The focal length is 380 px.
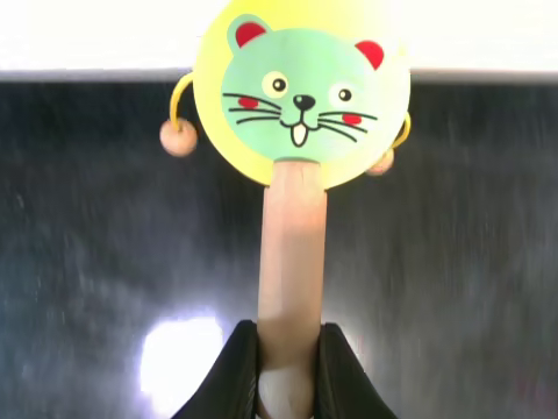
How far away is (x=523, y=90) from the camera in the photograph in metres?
0.245

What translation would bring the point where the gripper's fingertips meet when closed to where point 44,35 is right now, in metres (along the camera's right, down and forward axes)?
(-0.080, -0.089, 0.028)

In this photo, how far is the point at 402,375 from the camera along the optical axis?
0.765 feet

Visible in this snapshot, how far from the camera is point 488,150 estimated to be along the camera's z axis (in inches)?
9.52

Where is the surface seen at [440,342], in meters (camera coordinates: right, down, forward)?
(0.102, 0.084, 0.237)

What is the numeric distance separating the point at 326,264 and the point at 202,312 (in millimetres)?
77

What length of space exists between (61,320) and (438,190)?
23.5 centimetres

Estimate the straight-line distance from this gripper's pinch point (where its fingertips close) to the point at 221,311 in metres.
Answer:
0.130

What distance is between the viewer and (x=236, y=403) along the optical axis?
67mm

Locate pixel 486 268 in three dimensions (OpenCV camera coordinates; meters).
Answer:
(0.134, 0.038, 0.241)

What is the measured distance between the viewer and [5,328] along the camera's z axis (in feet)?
0.682

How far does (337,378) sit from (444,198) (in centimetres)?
19.3

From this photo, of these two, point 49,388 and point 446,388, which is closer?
point 49,388

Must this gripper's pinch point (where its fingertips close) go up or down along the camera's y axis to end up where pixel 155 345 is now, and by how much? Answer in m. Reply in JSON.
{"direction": "down", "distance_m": 0.045}

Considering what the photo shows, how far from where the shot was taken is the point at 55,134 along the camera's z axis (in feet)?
0.698

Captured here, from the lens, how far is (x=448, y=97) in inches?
9.40

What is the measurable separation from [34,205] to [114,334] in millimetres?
84

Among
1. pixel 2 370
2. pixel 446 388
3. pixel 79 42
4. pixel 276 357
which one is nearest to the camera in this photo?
pixel 276 357

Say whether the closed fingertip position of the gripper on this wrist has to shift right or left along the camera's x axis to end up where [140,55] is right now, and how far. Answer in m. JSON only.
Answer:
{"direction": "left", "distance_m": 0.050}

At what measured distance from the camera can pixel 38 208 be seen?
211 millimetres

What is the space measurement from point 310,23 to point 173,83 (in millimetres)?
161

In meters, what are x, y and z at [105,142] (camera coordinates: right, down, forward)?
(-0.097, -0.038, 0.216)

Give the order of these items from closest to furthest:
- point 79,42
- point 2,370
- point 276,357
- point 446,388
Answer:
1. point 276,357
2. point 79,42
3. point 2,370
4. point 446,388

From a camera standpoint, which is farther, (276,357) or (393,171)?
(393,171)

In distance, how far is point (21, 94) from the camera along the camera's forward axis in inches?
8.30

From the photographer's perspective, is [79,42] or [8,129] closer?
[79,42]

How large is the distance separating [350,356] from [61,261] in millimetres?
188
